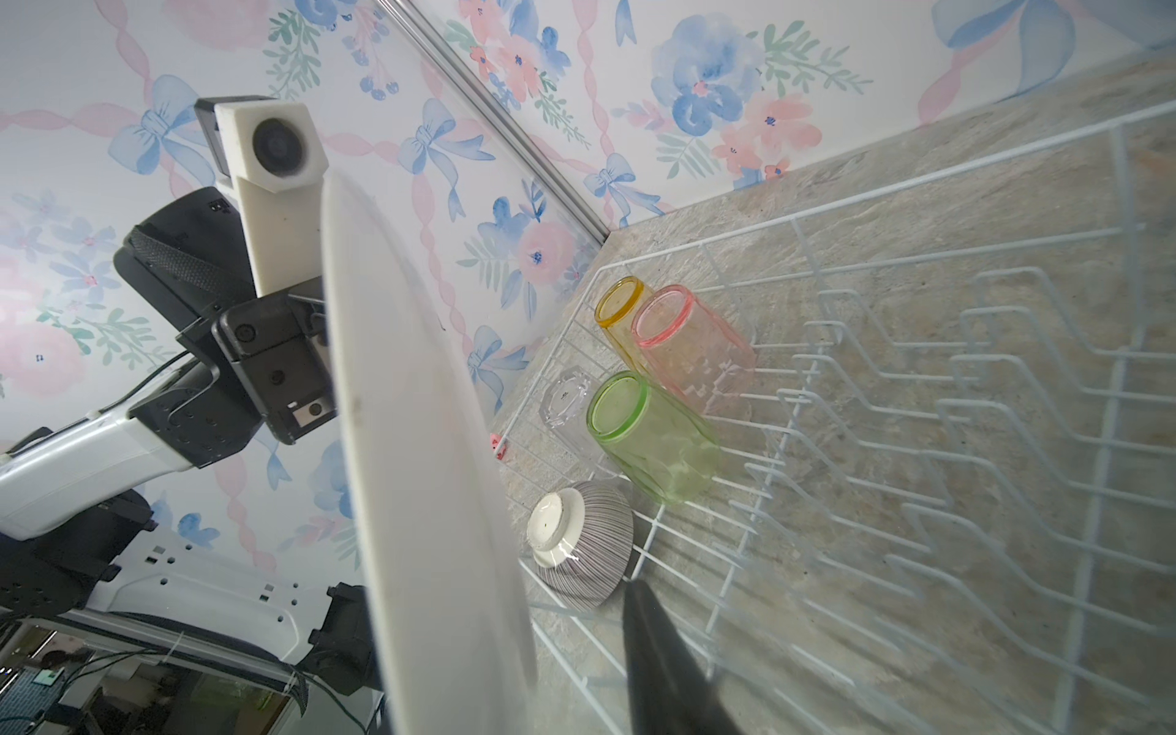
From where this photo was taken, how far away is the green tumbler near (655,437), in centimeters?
31.7 cm

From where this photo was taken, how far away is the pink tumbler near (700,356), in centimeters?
35.1 cm

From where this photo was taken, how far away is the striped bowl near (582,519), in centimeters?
35.5 cm

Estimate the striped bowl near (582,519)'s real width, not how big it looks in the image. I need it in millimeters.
89 mm

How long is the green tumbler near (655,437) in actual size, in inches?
4.6 in

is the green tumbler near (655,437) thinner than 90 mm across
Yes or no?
Yes

